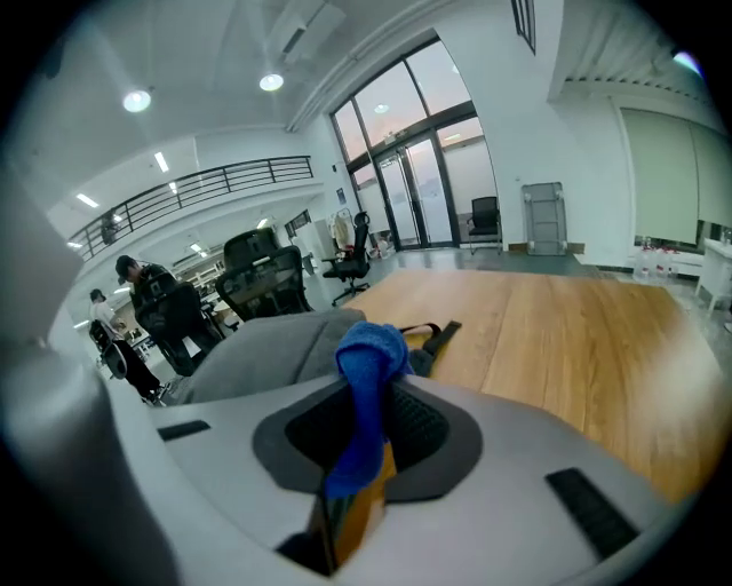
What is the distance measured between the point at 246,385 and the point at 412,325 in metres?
0.34

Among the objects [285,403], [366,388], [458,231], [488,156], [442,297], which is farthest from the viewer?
[458,231]

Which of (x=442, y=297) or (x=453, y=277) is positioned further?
(x=453, y=277)

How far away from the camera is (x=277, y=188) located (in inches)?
160.02

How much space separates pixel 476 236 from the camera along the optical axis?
9.938 feet

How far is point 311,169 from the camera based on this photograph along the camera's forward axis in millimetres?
4764

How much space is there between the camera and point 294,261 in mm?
1021

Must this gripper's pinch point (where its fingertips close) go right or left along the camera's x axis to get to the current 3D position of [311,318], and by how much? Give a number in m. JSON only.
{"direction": "left", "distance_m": 0.076}

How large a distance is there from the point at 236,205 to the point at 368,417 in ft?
17.03

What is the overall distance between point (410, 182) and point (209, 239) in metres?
5.06

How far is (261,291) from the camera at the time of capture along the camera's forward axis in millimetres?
901

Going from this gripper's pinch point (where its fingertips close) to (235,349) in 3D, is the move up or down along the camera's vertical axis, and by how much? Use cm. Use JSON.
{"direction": "down", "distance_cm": 3.1}

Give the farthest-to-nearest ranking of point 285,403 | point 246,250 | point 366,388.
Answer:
point 246,250, point 366,388, point 285,403

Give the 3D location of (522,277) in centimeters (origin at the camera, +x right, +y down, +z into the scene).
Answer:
(46.5, -3.2, 41.7)

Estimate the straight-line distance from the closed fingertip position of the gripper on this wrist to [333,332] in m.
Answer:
0.13

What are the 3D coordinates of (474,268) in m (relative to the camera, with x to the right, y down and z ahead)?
(1.628, -0.300, 2.390)

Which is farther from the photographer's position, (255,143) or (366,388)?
(255,143)

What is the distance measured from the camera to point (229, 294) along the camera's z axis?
2.502 ft

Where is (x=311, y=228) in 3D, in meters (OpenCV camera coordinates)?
(-1.675, -1.790, 4.889)

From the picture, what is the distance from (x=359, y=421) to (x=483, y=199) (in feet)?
11.79

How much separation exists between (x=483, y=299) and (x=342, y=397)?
17.40 inches

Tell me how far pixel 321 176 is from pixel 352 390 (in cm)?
590.4

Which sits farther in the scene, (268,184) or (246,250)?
(268,184)

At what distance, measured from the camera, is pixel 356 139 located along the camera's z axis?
3.73 meters

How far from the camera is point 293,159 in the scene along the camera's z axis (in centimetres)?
427.3

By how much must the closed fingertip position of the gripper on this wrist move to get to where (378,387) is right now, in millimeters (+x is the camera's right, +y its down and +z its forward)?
(13, 5, -14)

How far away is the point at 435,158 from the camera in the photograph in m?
2.91
